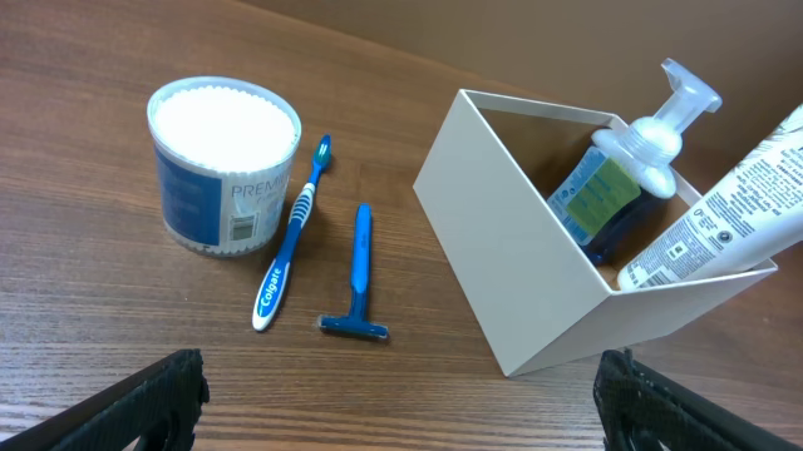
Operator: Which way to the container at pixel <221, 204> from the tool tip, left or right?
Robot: Left
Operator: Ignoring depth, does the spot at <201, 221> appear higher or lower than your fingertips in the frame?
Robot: Higher
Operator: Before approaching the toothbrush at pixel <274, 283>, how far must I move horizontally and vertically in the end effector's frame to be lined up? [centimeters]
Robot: Left by 7.7 cm / down by 6.7 cm
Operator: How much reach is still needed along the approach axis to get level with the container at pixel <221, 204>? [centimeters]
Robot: 13.2 cm
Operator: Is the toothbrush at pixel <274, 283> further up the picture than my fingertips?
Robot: Yes
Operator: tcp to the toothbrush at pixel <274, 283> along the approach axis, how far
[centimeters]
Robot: 13.5 cm
